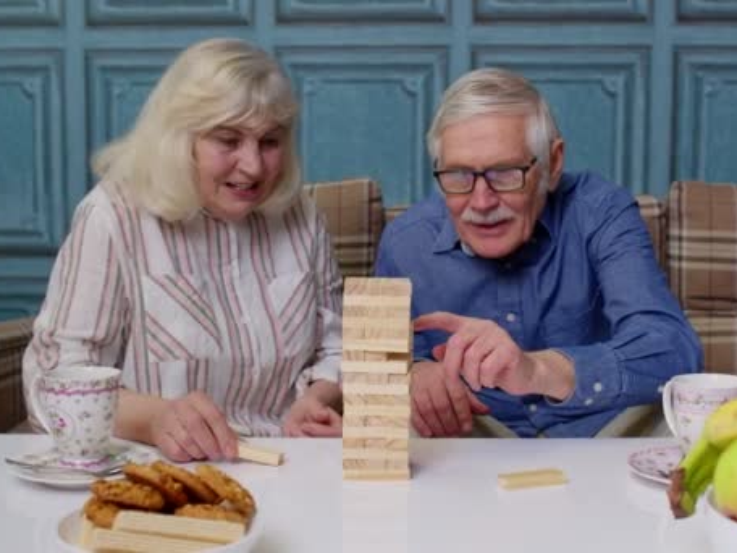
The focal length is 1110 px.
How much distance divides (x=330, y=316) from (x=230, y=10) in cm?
143

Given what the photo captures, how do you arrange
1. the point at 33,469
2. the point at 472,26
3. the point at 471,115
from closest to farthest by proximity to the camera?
the point at 33,469
the point at 471,115
the point at 472,26

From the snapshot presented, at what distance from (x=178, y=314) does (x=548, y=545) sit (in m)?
0.88

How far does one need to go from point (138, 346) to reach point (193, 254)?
0.17 metres

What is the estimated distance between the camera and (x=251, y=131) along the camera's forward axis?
1.72m

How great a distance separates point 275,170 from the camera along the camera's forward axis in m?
1.78

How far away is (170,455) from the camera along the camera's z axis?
130 cm

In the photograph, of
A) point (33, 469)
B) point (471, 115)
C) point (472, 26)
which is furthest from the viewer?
point (472, 26)

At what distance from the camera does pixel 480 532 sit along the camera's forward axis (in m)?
1.05

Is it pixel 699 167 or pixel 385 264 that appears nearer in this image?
pixel 385 264

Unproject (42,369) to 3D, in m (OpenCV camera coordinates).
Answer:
(-0.47, 0.13, 1.62)

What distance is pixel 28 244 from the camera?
3.21 metres

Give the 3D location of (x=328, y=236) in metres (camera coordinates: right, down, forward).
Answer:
(-0.07, -0.07, 1.98)

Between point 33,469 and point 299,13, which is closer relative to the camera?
point 33,469

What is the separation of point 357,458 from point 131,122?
2.14 meters

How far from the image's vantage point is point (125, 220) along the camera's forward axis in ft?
5.66

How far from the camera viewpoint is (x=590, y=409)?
1832 mm

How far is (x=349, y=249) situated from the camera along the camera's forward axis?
98.4 inches

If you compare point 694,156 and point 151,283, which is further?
point 694,156

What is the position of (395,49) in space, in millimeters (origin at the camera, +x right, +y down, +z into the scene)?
(73, -619, 3032)

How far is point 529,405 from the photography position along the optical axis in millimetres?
1879

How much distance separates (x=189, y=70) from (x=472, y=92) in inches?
17.3

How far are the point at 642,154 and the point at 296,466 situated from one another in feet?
6.60
